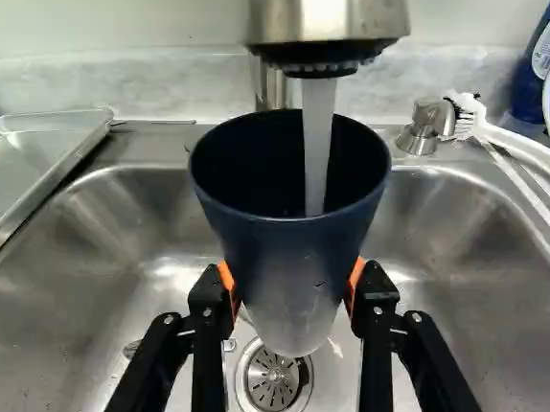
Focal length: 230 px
Prompt: How much distance lies between the knob at (419, 128) and the drain at (273, 380), point to point?
Response: 15.9 inches

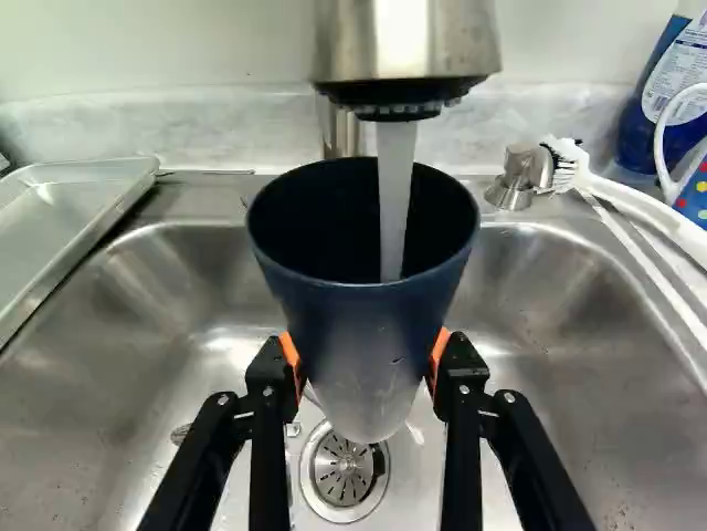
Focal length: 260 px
Prompt: How much distance lies between the surface at (556, 145) and the surface at (636, 299), point to point?
Response: 7.5 inches

